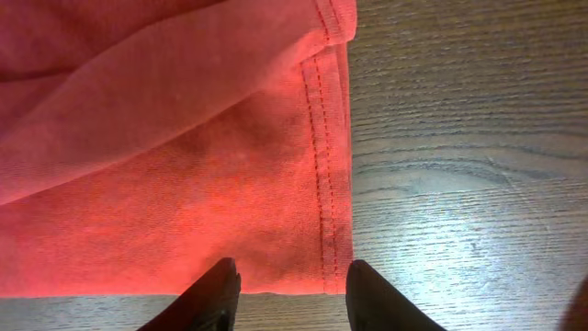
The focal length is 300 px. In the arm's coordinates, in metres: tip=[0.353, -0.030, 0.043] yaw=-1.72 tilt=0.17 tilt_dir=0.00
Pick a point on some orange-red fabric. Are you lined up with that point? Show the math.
Orange-red fabric: at (175, 105)
Where the gripper would land: (294, 213)
Gap right in the image ≈ -0.051 m
Gap up in the image ≈ 0.049 m
Image right, in the arm's axes = (cos(yaw), sin(yaw)) = (cos(-1.72), sin(-1.72)) = (-0.149, -0.989)
Image up, in the arm's axes = (-sin(yaw), cos(yaw)) = (0.989, -0.149)
Move = gap right × image right + gap up × image up = -0.051 × (-0.149, -0.989) + 0.049 × (0.989, -0.149) = (0.056, 0.043) m
Goal = tip + move = (0.353, -0.030) + (0.056, 0.043) = (0.409, 0.013) m
Distance to move = √(0.056² + 0.043²) = 0.071 m
Lined up (within 0.02 m)? 0.071 ≥ 0.02, so no
